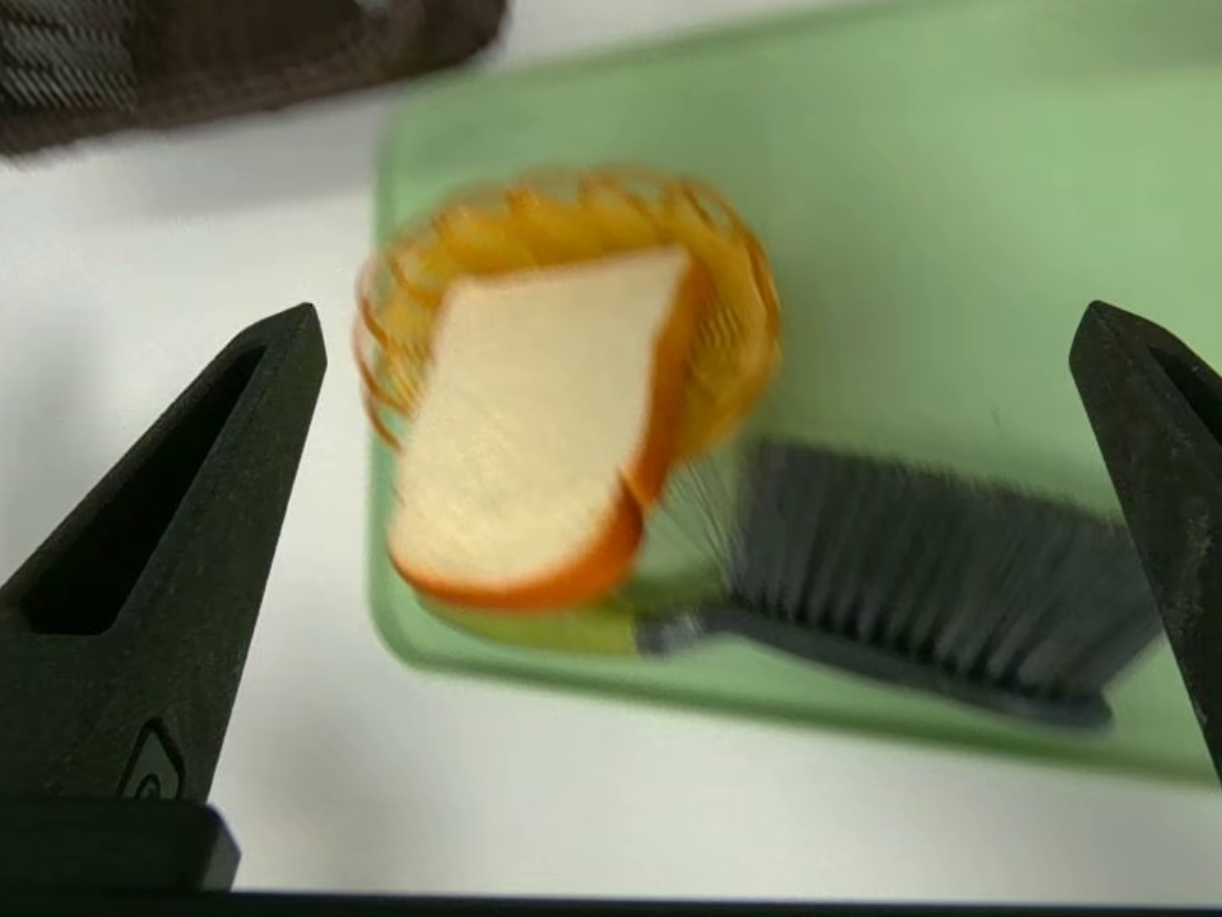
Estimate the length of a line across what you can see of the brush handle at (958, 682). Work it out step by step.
True size ~ 13.4 cm
Edges: (692, 617), (1111, 720)
Size in the image = sqrt((1111 - 692)**2 + (720 - 617)**2) = 431 px
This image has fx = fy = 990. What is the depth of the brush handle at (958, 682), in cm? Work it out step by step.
Distance from the camera = focal length * true size / size in the image = 990 * 13.4 / 431 = 30.8 cm
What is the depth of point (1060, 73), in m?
0.335
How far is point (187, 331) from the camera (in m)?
0.540
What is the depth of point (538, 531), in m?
0.315
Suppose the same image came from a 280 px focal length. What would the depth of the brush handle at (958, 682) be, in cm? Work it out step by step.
Distance from the camera = focal length * true size / size in the image = 280 * 13.4 / 431 = 8.7 cm
